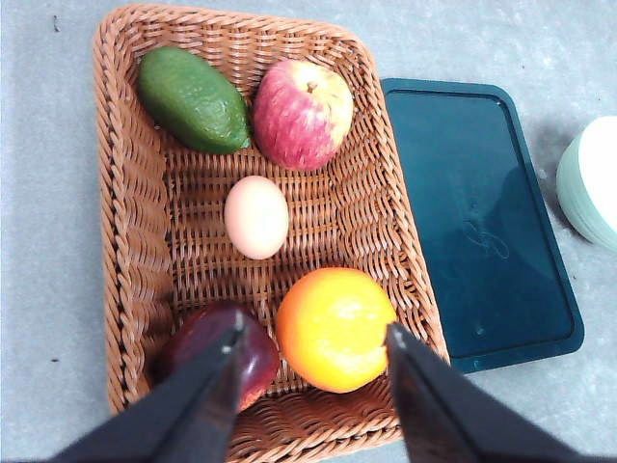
### Do you know how wide the avocado is?
about 0.05 m

### For a two-finger grasp, how wide is the apple at 303,108?
about 0.07 m

### Give your best guess for how wide the egg is.
about 0.04 m

### Give me the range from the camera to the egg.
about 0.29 m

